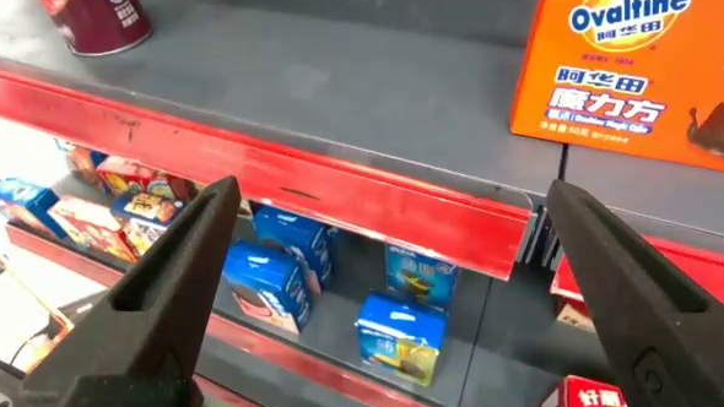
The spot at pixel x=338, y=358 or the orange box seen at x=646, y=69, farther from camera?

The spot at pixel x=338, y=358

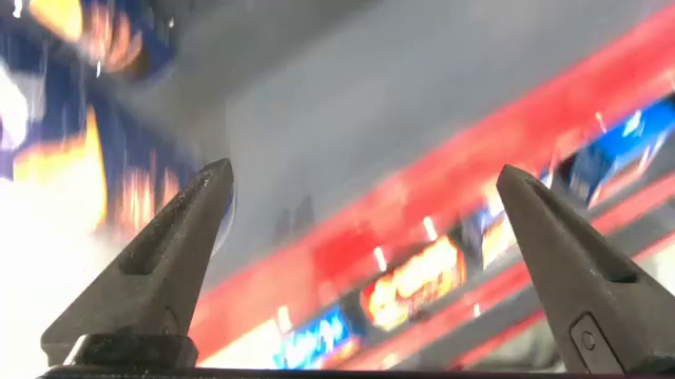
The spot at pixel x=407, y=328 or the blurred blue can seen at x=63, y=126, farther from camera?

The spot at pixel x=407, y=328

